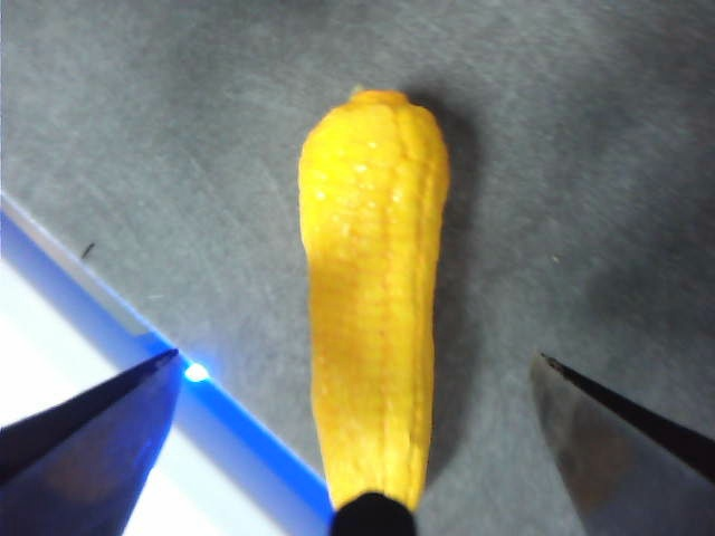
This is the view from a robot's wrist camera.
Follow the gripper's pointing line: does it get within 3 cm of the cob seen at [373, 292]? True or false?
True.
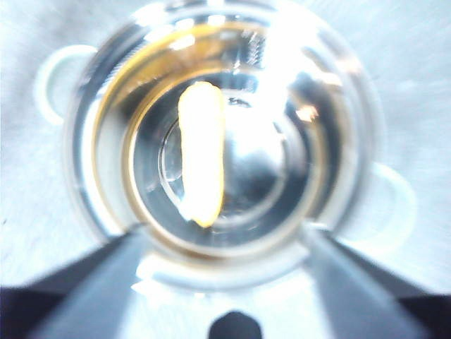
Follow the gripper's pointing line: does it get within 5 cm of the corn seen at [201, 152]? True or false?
True.
